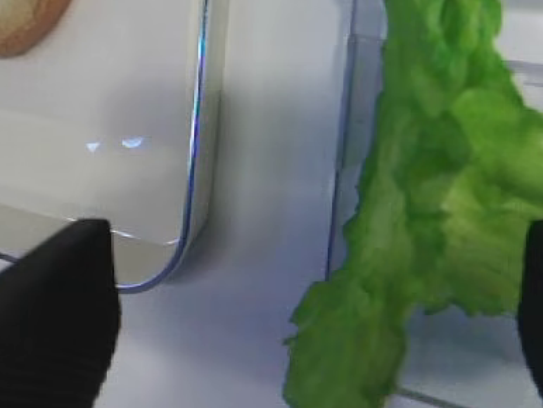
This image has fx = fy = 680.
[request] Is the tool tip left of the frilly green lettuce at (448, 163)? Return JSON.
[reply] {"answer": true}
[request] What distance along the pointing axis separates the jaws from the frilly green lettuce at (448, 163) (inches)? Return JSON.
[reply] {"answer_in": 0.7}
